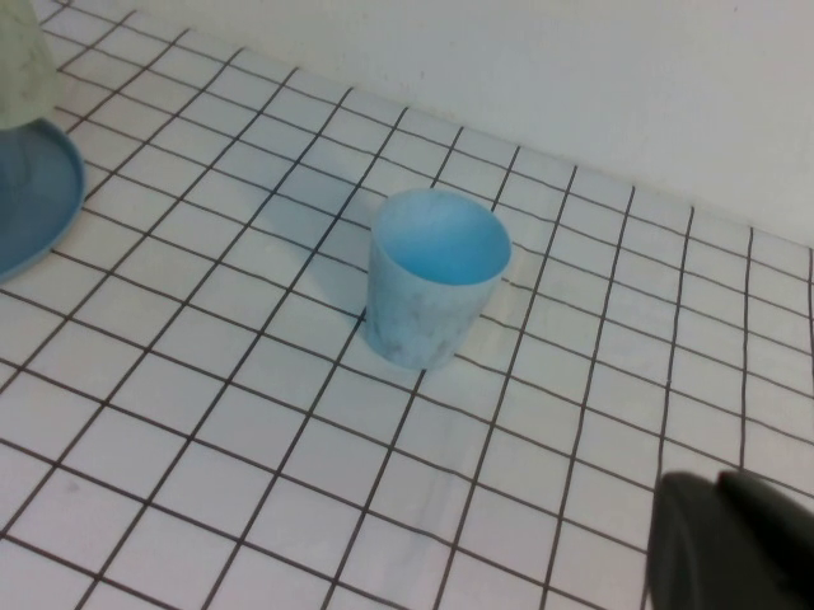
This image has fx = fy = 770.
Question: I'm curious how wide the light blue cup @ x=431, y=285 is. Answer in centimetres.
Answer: About 6.7 cm.

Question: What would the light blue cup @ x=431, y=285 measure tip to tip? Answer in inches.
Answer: About 4.1 in.

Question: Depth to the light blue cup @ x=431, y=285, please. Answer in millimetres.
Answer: About 386 mm.

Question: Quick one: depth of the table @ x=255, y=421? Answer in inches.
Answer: About 16.2 in.

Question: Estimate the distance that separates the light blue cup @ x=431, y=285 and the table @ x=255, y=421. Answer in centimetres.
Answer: About 12.1 cm.

